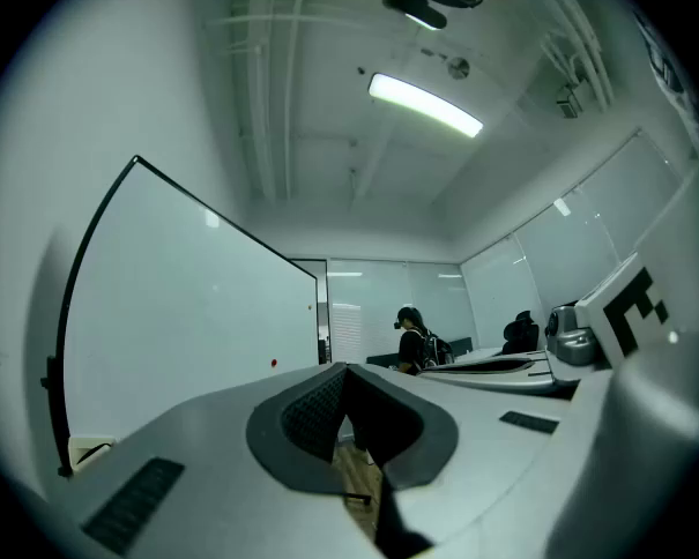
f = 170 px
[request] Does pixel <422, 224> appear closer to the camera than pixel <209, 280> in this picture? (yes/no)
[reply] No
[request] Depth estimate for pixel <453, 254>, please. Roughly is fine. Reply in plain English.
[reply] That's 3.2 m.
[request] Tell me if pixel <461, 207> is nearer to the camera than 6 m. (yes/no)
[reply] Yes
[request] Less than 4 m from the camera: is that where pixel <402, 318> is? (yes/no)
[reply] Yes
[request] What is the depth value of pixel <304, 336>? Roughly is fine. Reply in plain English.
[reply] That's 1.0 m.
